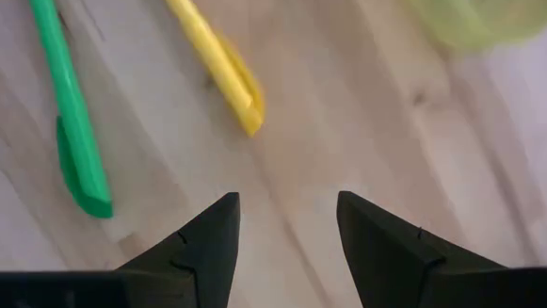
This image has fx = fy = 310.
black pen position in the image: Not in frame
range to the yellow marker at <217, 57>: 5.9 in
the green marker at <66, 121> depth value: 5.6 in
